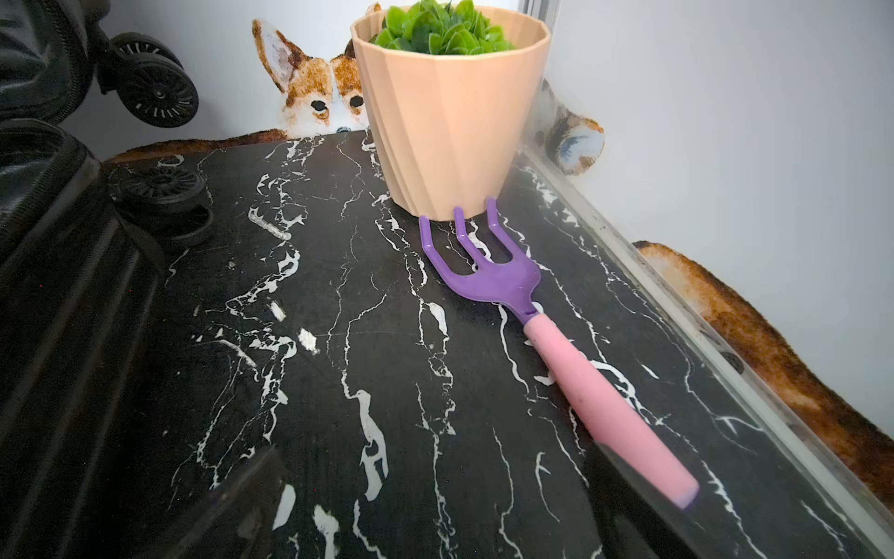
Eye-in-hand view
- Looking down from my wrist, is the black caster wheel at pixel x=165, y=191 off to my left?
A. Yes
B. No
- A. Yes
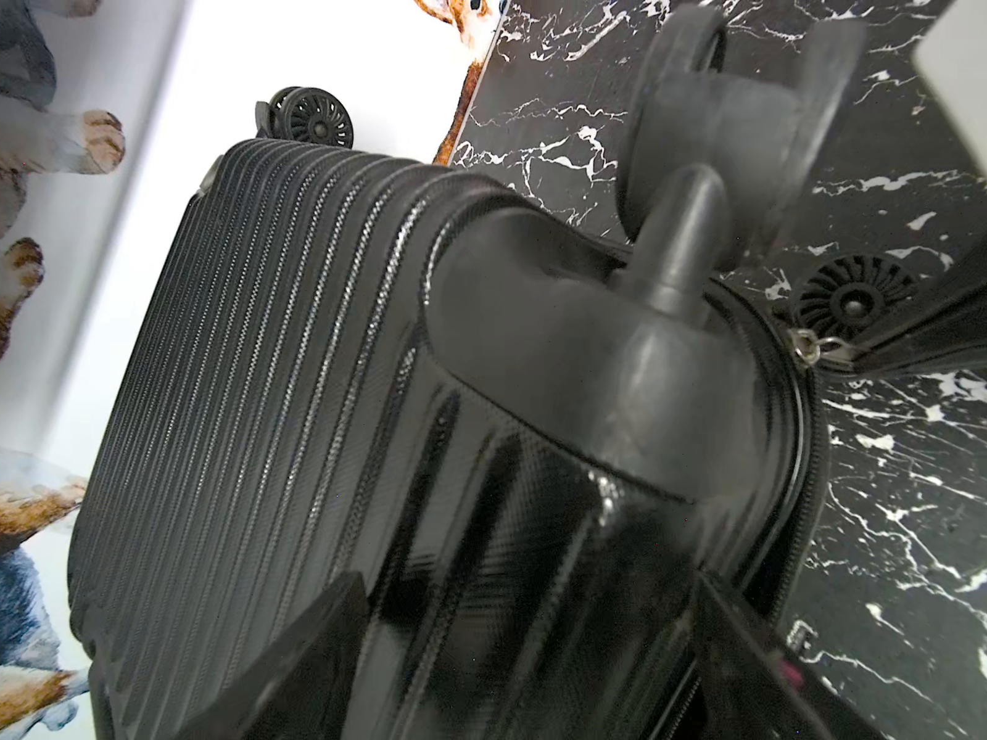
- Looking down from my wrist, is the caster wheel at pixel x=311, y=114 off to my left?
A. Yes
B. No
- A. Yes
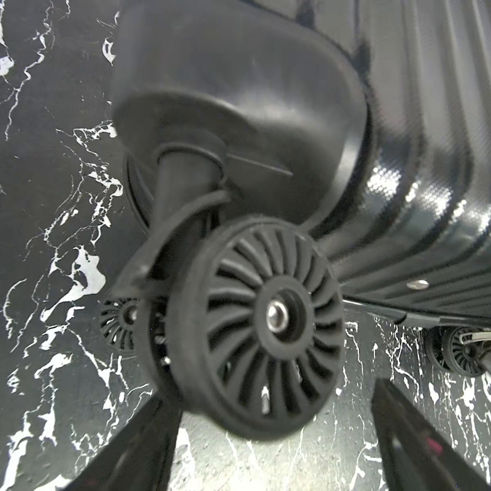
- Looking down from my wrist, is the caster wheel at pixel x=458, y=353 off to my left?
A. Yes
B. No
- B. No
